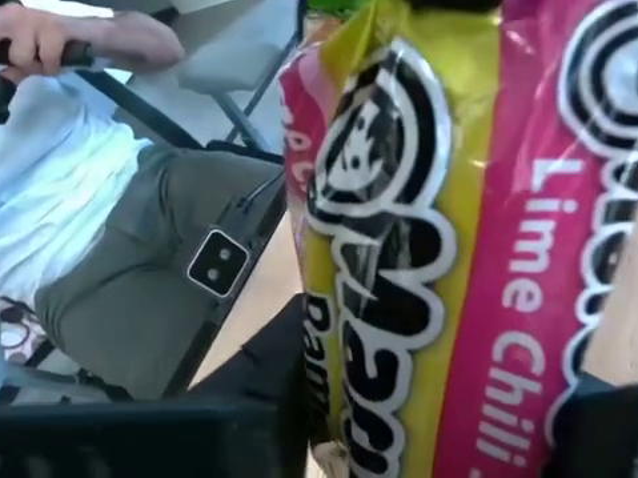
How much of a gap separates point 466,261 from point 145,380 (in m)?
0.666

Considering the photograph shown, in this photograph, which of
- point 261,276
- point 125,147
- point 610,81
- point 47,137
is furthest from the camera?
point 125,147

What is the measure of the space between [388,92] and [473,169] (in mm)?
14

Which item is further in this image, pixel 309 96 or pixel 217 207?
pixel 217 207

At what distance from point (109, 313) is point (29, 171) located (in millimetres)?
221

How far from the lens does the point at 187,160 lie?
698 millimetres

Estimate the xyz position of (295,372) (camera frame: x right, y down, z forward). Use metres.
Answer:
(-0.004, 0.021, 0.067)

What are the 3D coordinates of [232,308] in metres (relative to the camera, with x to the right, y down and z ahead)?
(-0.069, 0.056, 0.353)

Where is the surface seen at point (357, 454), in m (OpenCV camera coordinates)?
(0.006, 0.035, 0.070)

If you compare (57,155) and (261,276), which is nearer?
(261,276)

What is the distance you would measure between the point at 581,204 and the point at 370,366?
0.117ft

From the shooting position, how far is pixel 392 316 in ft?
0.198

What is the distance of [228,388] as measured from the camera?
0.062 metres

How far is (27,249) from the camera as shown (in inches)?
24.05

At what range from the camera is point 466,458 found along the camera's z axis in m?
0.061

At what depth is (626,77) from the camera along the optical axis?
48mm

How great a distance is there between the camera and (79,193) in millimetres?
634

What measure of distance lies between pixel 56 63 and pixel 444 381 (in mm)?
487

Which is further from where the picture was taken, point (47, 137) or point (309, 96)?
point (47, 137)

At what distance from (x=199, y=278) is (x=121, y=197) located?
410 millimetres

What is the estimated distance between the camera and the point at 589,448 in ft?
0.147

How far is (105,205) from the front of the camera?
65.5 centimetres

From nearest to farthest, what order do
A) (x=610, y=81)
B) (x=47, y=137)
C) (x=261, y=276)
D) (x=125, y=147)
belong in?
(x=610, y=81), (x=261, y=276), (x=47, y=137), (x=125, y=147)
